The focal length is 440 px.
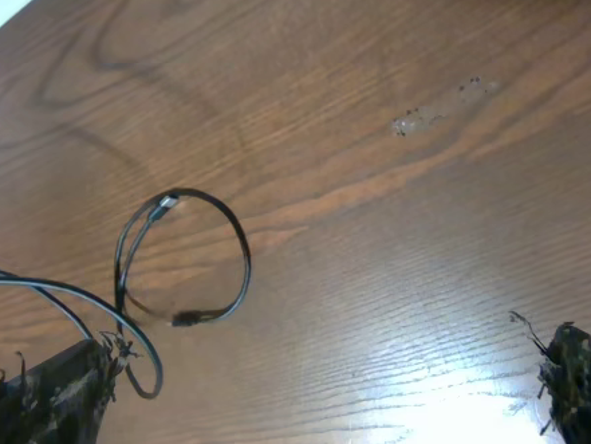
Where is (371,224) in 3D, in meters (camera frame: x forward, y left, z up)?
(0.350, -0.062, -0.002)

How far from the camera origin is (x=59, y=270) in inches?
19.34

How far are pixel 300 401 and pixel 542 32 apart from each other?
0.348m

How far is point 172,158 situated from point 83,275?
17.0 cm

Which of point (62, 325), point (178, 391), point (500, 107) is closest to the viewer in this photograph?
point (500, 107)

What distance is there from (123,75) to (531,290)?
0.416m

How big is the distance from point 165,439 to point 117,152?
0.295m

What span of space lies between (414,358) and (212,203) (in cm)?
22.3

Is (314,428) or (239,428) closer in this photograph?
(314,428)

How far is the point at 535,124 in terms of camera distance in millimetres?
298

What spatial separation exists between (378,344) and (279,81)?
0.236 m

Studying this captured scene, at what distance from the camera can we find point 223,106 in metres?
0.398

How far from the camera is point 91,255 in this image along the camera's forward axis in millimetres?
471

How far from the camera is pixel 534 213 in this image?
302mm

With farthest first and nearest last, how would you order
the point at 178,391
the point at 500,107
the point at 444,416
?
1. the point at 178,391
2. the point at 444,416
3. the point at 500,107

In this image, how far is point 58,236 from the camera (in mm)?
489

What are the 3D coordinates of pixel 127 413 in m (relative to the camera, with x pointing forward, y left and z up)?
(0.465, 0.175, -0.201)

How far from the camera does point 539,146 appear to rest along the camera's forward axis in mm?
298

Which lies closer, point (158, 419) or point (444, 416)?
point (444, 416)

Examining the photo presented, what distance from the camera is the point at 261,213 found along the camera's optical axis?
0.389 m

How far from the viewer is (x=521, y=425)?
0.314m

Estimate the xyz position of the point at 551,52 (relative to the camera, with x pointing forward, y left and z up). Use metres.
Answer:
(0.292, -0.179, 0.118)

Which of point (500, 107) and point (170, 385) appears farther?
point (170, 385)
